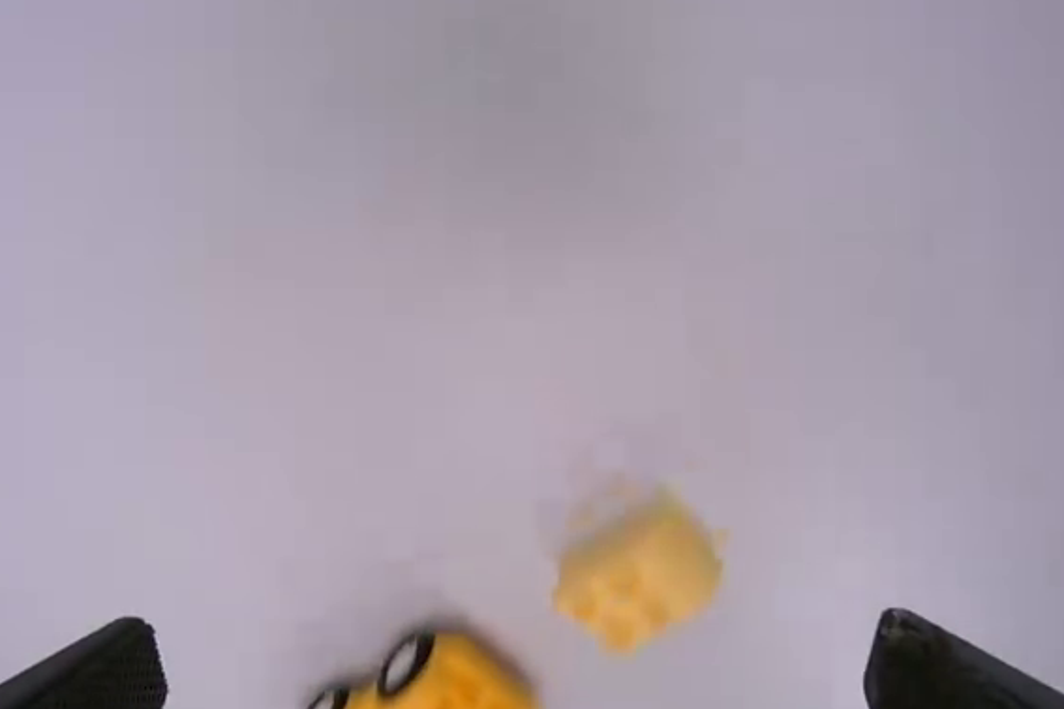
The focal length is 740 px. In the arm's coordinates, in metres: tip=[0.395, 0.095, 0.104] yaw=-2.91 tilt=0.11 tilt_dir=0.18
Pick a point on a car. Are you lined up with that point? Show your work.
Car: at (451, 702)
Where the gripper would land: (560, 305)
Offset right in the picture ≈ -0.036 m
Offset up in the picture ≈ -0.145 m
Picture right, in the arm's axes = (cos(yaw), sin(yaw)) = (cos(-2.91), sin(-2.91)) = (-0.973, -0.230)
Picture up, in the arm's axes = (-sin(yaw), cos(yaw)) = (0.230, -0.973)
Move = offset right × picture right + offset up × picture up = -0.036 × (-0.973, -0.230) + (-0.145) × (0.230, -0.973) = (0.002, 0.149) m
Target = tip + move = (0.395, 0.095) + (0.002, 0.149) = (0.397, 0.244) m
Distance to move = √(0.002² + 0.149²) = 0.149 m
Lined up (within 0.02 m)? 0.149 ≥ 0.02, so no
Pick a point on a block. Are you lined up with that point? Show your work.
Block: at (640, 573)
Where the gripper would land: (560, 305)
Offset right in the picture ≈ 0.027 m
Offset up in the picture ≈ -0.085 m
Picture right, in the arm's axes = (cos(yaw), sin(yaw)) = (cos(-2.91), sin(-2.91)) = (-0.973, -0.230)
Picture up, in the arm's axes = (-sin(yaw), cos(yaw)) = (0.230, -0.973)
Move = offset right × picture right + offset up × picture up = 0.027 × (-0.973, -0.230) + (-0.085) × (0.230, -0.973) = (-0.046, 0.076) m
Target = tip + move = (0.395, 0.095) + (-0.046, 0.076) = (0.349, 0.171) m
Distance to move = √((-0.046)² + 0.076²) = 0.089 m
Lined up (within 0.02 m)? 0.089 ≥ 0.02, so no
